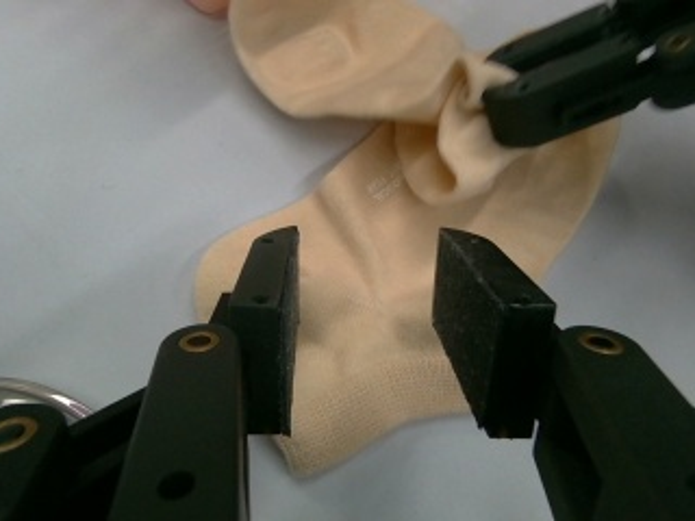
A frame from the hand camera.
The depth of the sock at pixel [383, 359] is 14.2 centimetres.
Point [607, 229] appears at a camera distance of 19.7 centimetres.
Point [261, 454] appears at a camera distance of 12.4 centimetres.
Between point [348, 209] and point [372, 29], the one lying at greater depth is point [372, 29].
Measured from the camera, point [693, 315] is 19.2 centimetres away.
Looking through the camera, point [333, 179] is about 15.9 centimetres away.
